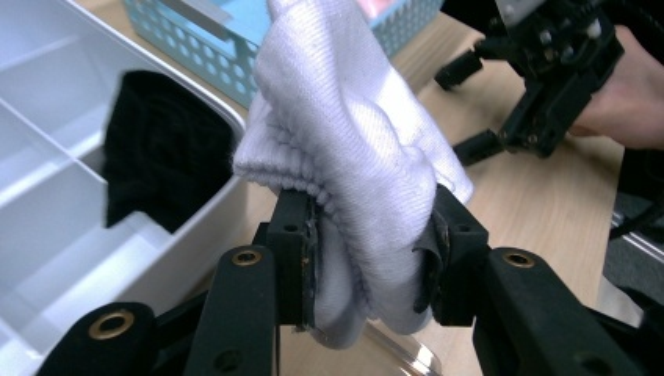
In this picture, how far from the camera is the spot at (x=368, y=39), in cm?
9.4 centimetres
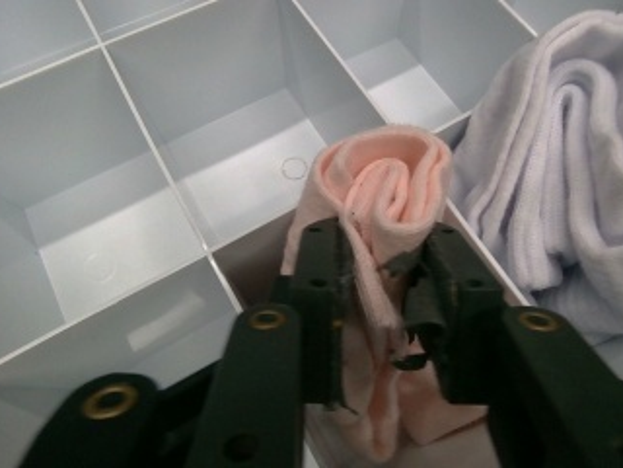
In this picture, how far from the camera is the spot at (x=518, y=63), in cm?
10.4 centimetres
